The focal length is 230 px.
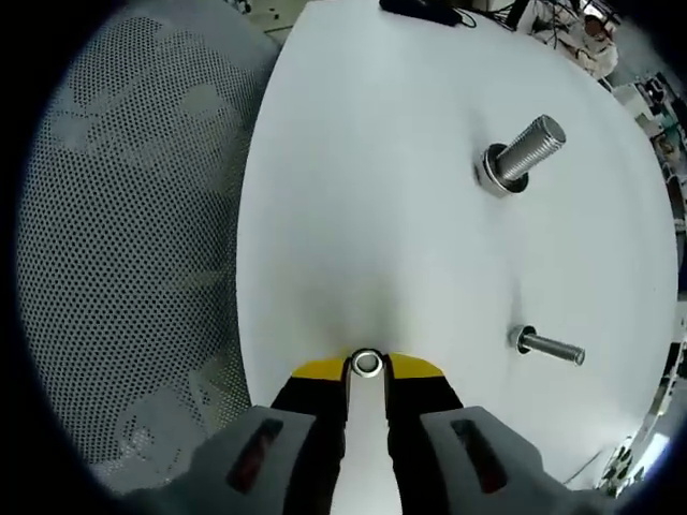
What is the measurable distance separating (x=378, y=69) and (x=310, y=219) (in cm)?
14.7

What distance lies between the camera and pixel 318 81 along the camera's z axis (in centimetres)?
14.5

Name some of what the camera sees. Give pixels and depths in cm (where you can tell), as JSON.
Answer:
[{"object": "thick threaded stud", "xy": [523, 153], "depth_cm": 9.0}, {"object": "slim threaded stud", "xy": [549, 349]}, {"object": "white table", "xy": [355, 194], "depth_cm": 13.2}]

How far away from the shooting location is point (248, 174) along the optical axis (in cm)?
13.6

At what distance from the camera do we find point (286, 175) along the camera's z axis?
135mm

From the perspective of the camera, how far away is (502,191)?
0.119 metres

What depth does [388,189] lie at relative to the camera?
0.132m

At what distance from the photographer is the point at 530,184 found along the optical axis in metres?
0.132

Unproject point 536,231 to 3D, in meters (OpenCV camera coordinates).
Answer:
(0.129, -0.018, 0.128)

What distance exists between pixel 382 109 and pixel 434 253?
108 millimetres

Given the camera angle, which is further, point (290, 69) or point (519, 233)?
point (290, 69)

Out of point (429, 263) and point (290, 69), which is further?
point (290, 69)

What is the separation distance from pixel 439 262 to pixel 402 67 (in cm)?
17.1

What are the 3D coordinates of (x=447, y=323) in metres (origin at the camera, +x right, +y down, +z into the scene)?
(0.052, 0.040, 0.123)

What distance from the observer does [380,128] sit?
13.7 centimetres

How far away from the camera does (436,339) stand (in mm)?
122

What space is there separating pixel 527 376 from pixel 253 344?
0.196 metres
